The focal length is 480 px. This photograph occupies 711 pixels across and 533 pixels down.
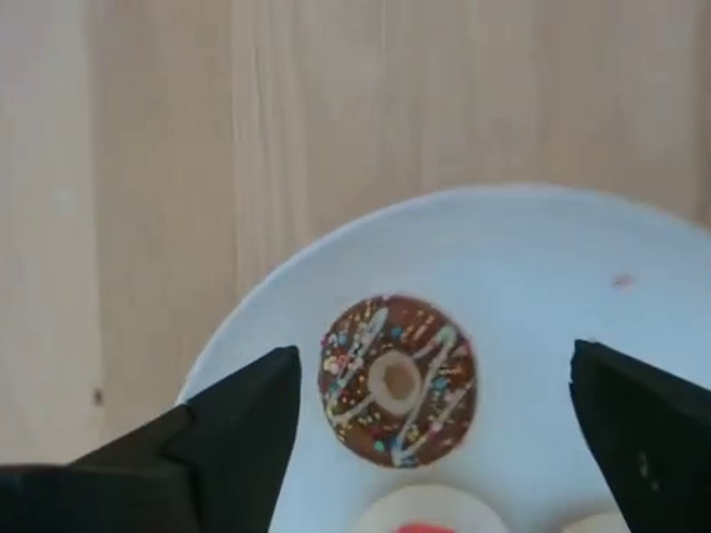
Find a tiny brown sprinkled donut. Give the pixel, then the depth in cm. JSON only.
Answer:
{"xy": [399, 381], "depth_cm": 12.3}

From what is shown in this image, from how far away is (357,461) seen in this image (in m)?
0.151

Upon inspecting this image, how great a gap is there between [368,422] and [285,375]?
0.134ft

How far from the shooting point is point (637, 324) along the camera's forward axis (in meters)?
0.139

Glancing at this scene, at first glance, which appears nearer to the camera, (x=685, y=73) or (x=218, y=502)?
(x=218, y=502)

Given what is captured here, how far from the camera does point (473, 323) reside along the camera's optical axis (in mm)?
144

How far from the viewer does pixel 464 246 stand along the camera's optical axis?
5.60 inches

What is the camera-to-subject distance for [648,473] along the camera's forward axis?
0.247 ft

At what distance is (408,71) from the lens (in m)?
0.149

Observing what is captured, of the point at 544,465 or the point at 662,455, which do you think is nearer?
the point at 662,455

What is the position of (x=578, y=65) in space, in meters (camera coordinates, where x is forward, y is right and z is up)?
(0.141, 0.068, 0.061)

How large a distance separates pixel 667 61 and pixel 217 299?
15.5 cm

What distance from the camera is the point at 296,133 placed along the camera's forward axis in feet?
0.502

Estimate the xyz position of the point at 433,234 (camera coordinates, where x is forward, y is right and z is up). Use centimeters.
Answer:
(14.2, 2.3, 0.9)

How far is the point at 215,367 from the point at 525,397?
95 millimetres

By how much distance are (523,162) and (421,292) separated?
0.164 ft

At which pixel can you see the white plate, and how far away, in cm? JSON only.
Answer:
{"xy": [606, 296], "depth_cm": 14.0}

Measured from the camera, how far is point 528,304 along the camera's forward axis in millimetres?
142

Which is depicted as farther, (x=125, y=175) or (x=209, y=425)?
(x=125, y=175)
